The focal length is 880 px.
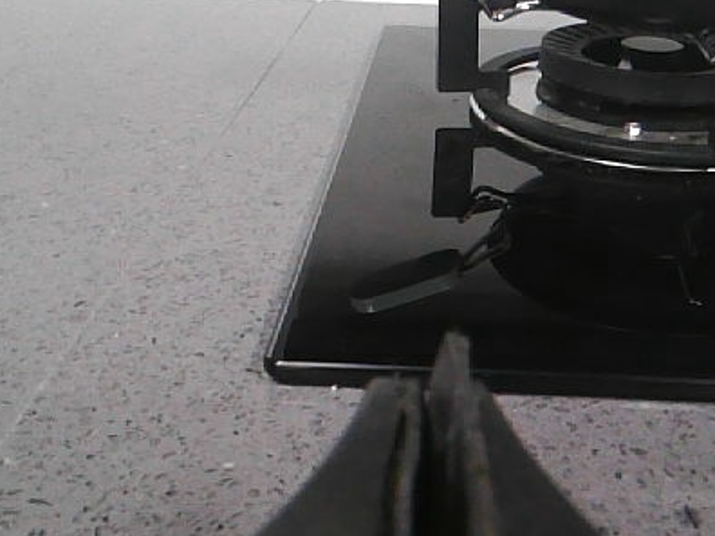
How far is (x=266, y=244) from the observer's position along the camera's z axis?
0.33 m

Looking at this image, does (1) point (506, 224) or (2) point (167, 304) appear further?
(1) point (506, 224)

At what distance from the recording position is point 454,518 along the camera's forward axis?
0.312 ft

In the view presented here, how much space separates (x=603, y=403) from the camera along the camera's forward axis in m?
0.24

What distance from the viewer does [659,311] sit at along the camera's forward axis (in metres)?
0.27

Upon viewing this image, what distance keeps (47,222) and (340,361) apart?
0.15 metres

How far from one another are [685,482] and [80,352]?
0.17 meters

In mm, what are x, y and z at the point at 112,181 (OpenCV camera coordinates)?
(-101, -36, 381)

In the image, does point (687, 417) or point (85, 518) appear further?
point (687, 417)

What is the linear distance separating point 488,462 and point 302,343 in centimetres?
17.4

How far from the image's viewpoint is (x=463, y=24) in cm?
41.2

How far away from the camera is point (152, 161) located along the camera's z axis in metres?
0.40

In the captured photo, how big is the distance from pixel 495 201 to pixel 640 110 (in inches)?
3.66

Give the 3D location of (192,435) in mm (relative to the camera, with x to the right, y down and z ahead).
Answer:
(-42, 43, 233)

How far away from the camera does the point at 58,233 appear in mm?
337

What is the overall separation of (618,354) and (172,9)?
0.51 meters

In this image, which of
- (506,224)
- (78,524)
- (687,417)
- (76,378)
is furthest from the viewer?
(506,224)

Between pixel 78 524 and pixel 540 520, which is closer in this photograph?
pixel 540 520

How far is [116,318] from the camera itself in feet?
0.93

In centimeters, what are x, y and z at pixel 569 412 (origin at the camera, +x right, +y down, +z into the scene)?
(5.7, 3.9, 23.6)

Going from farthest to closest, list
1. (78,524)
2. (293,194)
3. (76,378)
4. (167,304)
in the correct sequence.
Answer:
(293,194)
(167,304)
(76,378)
(78,524)

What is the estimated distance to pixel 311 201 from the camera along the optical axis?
360 mm
